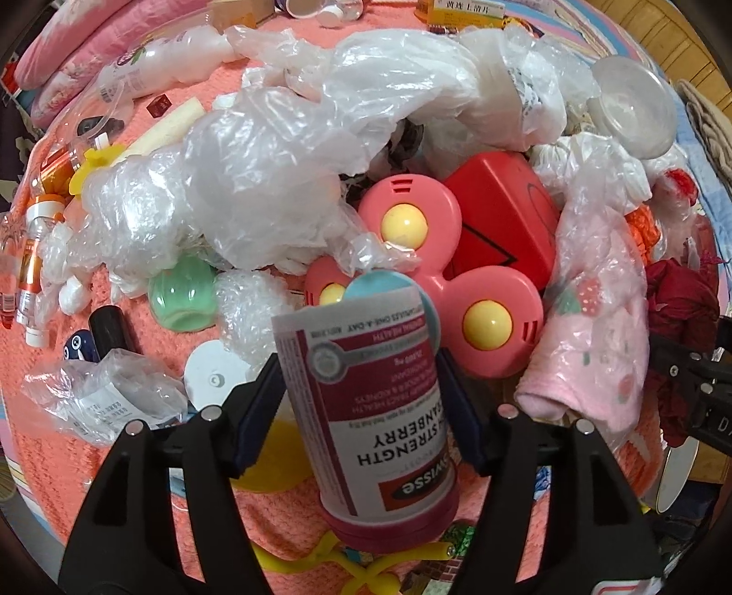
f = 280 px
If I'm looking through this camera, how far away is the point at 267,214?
About 8.0 cm from the camera.

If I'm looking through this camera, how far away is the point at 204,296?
About 13.8 cm from the camera.

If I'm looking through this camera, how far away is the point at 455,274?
About 11.1 cm from the camera.

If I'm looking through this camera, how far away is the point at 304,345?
About 7.3 cm from the camera.

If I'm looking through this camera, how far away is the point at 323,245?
About 9.9 cm from the camera.

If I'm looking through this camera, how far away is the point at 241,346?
About 11.5 cm from the camera.

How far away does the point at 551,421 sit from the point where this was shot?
That's 7.8 cm.

